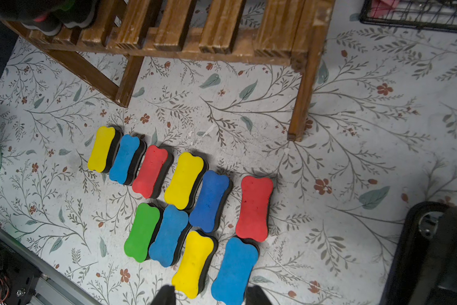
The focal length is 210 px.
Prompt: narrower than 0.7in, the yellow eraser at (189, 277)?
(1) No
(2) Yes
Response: 1

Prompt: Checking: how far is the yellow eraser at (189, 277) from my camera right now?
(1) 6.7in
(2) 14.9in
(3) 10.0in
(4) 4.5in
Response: 3

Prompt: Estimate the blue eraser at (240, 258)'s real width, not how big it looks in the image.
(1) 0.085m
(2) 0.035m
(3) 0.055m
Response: 2

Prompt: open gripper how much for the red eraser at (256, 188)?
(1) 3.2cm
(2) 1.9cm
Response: 1

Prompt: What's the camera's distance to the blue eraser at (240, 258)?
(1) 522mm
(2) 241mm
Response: 2

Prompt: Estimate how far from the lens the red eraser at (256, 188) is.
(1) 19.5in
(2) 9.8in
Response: 2

